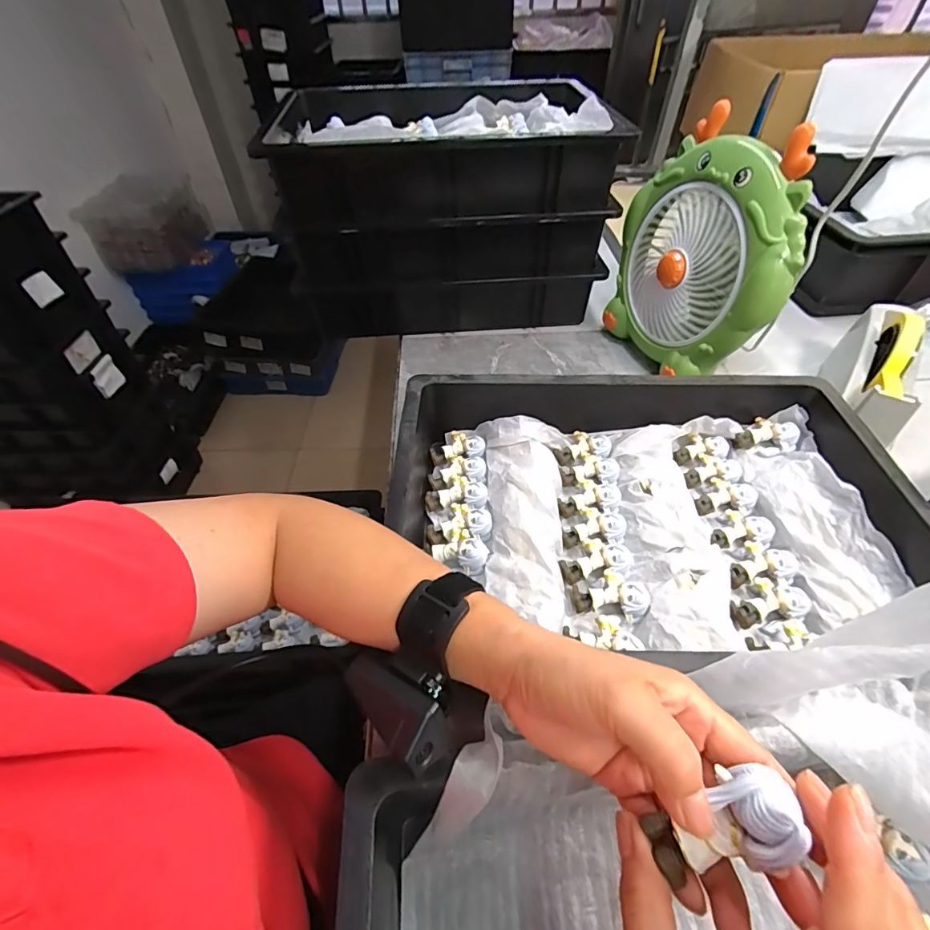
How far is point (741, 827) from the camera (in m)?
0.174
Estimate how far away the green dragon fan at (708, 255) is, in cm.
54.3
